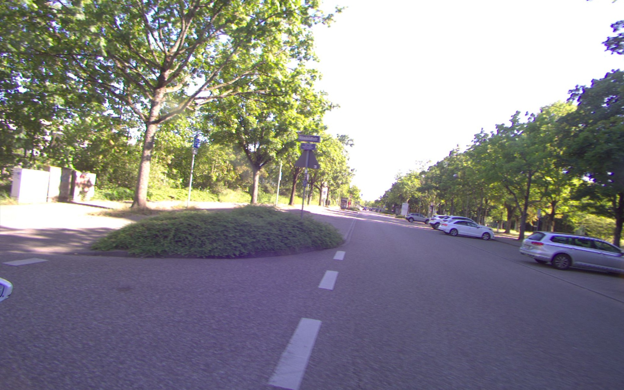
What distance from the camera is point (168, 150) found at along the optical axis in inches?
764

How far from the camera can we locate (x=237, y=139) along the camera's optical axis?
68.9 ft

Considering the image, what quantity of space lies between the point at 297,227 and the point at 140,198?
537cm

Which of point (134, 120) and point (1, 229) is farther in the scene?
point (134, 120)

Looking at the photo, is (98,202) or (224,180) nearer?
(98,202)

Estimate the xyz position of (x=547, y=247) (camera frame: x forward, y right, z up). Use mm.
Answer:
(13363, 9761, -1741)

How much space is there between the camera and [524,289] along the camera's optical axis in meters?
8.07

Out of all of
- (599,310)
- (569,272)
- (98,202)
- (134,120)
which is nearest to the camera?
(599,310)

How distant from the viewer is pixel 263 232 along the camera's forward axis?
317 inches

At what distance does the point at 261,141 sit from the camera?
20.2 m

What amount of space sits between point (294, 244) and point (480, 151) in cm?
2493

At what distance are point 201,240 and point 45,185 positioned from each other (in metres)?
6.92

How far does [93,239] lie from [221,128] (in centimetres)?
1724

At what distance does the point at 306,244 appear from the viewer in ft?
30.1

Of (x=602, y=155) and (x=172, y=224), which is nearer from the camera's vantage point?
(x=172, y=224)

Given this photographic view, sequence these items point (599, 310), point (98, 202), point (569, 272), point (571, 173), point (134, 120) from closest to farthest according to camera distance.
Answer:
1. point (599, 310)
2. point (98, 202)
3. point (569, 272)
4. point (134, 120)
5. point (571, 173)

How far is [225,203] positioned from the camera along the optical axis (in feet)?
70.3

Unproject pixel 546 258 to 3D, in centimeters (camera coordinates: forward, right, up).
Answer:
(1335, 969, -219)

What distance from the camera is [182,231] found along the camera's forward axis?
695cm

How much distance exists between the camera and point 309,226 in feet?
31.9

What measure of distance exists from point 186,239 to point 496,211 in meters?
69.9

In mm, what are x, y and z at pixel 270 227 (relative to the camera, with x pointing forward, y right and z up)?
(8498, -1131, -614)

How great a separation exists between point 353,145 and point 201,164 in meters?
24.2
